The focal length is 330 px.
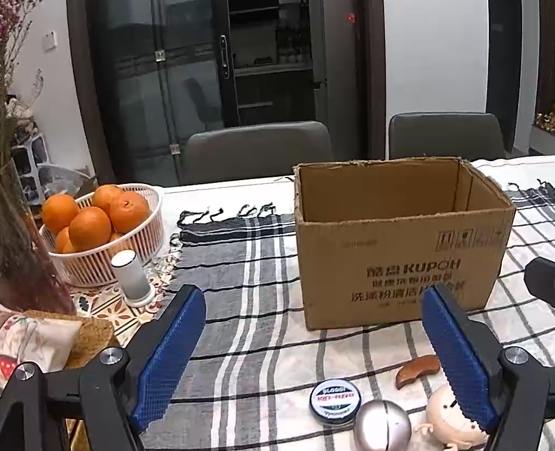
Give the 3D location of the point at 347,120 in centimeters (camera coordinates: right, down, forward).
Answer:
(38.1, -57.7, 175.0)

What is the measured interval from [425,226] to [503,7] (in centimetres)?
343.0

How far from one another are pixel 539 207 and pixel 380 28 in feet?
3.802

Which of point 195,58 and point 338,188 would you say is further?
point 195,58

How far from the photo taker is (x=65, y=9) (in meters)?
1.182

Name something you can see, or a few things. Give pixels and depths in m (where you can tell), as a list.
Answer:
- open cardboard box (399, 244): 0.303 m
- floral pouch (7, 353)
- small white cylinder (132, 274): 0.426 m
- beige doll-like toy (450, 420): 0.220 m
- small round tin (335, 399): 0.280 m

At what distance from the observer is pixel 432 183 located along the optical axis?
0.419 metres

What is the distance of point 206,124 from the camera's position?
5.414 ft

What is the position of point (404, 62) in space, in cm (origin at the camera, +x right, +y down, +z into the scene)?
(59.2, -77.1, 136.5)

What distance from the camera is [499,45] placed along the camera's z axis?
241.6cm

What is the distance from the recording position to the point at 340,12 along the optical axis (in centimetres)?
144.9

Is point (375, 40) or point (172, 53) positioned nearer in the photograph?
point (375, 40)

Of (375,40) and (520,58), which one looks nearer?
(375,40)

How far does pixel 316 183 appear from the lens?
16.96 inches

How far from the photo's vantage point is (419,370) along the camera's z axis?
0.296 metres

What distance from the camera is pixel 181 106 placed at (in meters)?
1.597

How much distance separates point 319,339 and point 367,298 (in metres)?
0.075

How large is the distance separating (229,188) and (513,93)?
10.111 ft
